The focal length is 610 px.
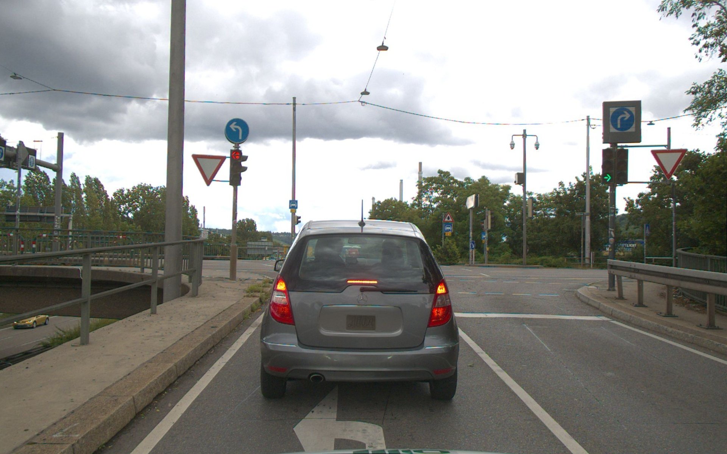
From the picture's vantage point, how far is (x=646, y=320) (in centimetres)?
1024

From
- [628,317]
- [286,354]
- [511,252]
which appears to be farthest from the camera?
[511,252]

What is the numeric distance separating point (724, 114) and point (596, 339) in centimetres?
1554

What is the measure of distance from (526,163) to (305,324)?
26.1 meters

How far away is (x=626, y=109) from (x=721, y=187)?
2977mm

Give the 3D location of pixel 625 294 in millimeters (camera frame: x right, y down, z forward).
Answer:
(5879, 1568, 14021)

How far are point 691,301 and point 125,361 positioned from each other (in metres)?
11.2

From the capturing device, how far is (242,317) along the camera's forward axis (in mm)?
9408

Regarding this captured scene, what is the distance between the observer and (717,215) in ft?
48.9

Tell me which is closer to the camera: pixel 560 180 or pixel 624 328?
pixel 624 328

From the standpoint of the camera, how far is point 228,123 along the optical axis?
15227 mm

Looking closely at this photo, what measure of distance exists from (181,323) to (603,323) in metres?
6.96

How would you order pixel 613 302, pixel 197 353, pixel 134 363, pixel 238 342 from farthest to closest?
pixel 613 302
pixel 238 342
pixel 197 353
pixel 134 363

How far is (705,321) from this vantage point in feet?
32.4

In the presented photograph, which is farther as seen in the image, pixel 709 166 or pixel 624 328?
pixel 709 166

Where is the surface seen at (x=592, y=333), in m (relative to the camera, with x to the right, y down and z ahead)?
(3.41, 1.61, 9.36)

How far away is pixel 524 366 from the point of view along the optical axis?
6.99 metres

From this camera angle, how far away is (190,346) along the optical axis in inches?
262

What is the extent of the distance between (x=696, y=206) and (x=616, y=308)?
5495 millimetres

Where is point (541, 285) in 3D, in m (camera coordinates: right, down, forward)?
(5.12, 1.77, 18.22)

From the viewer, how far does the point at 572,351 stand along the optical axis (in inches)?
309

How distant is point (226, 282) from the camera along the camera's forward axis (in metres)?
14.8

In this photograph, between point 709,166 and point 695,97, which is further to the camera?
point 695,97
